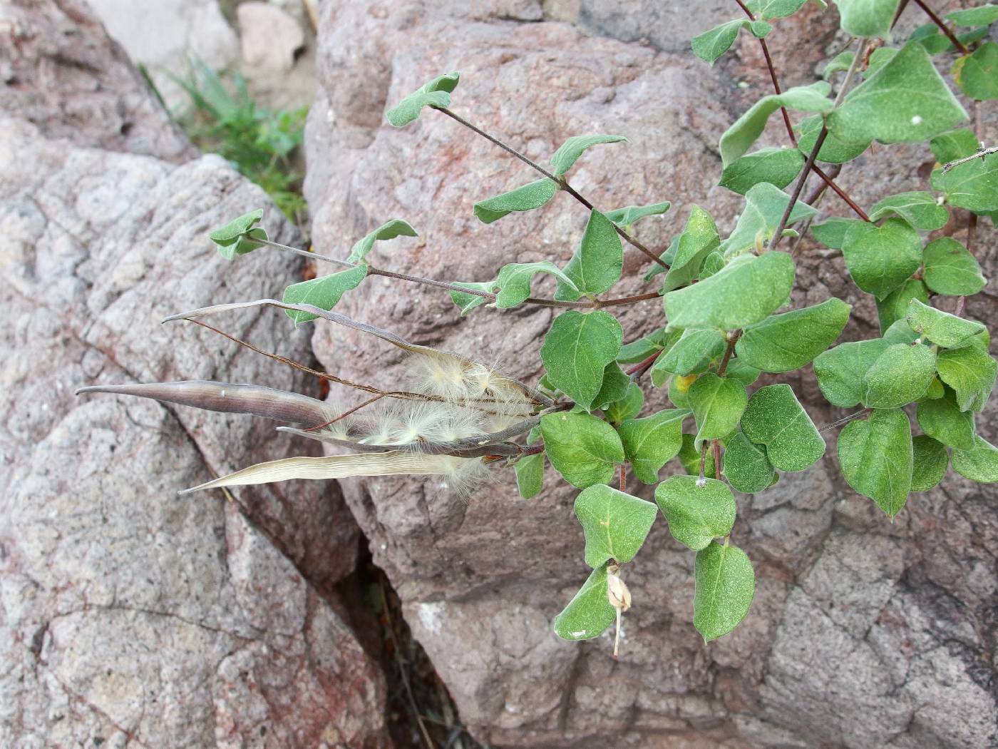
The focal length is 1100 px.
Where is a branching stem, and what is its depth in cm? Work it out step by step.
Position in the image: (551, 177)
Endpoints: (433, 107), (666, 262)
Apparent span = √((666 − 433)² + (262 − 107)²) = 280 px
True span ≈ 6.9 cm
Depth = focal length × true span / apparent span = 1100 × 6.9 / 280 = 27.1 cm
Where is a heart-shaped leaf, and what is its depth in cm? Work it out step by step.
Position in the image: (731, 294)
Endpoints: (666, 317), (793, 272)
Apparent span = √((793 − 666)² + (317 − 272)²) = 135 px
True span ≈ 2.6 cm
Depth = focal length × true span / apparent span = 1100 × 2.6 / 135 = 21.2 cm
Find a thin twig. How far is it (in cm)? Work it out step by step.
Position in the image: (457, 286)
Endpoints: (251, 237), (658, 294)
Apparent span = √((658 − 251)² + (294 − 237)²) = 411 px
True span ≈ 10.3 cm
Depth = focal length × true span / apparent span = 1100 × 10.3 / 411 = 27.6 cm
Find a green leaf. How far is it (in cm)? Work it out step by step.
Position in the image: (899, 102)
Endpoints: (827, 124), (948, 87)
Apparent span = √((948 − 827)² + (124 − 87)²) = 127 px
True span ≈ 2.4 cm
Depth = focal length × true span / apparent span = 1100 × 2.4 / 127 = 20.8 cm
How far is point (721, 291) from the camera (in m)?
0.213
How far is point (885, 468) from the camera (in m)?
0.252
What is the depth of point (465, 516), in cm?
36.3
